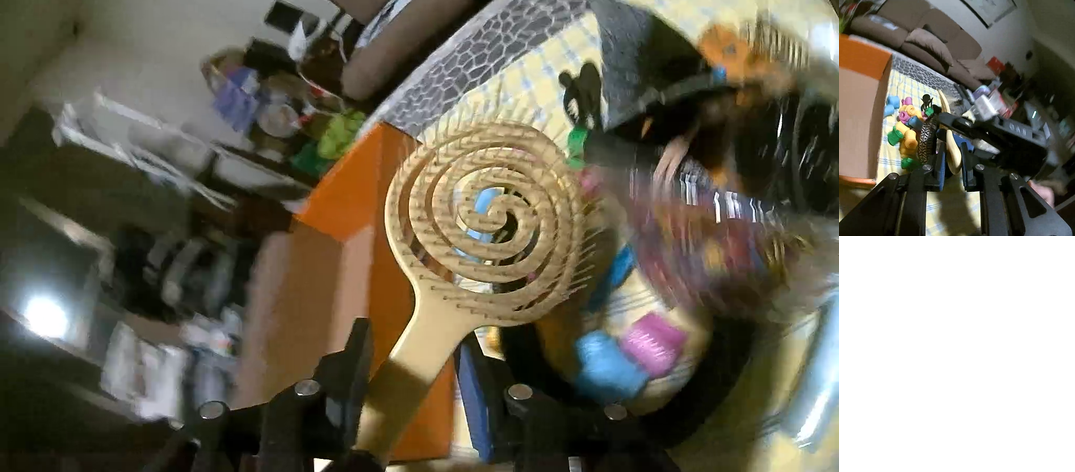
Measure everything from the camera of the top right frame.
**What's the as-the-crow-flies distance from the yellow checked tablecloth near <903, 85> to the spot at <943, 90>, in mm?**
About 240 millimeters

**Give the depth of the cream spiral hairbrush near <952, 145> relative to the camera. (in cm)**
About 10.3 centimeters

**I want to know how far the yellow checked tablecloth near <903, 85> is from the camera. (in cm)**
About 32.7 centimeters

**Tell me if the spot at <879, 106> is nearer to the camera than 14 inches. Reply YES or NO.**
YES

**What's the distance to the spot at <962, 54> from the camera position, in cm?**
About 158.0 centimeters

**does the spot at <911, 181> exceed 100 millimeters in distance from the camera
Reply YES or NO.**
NO

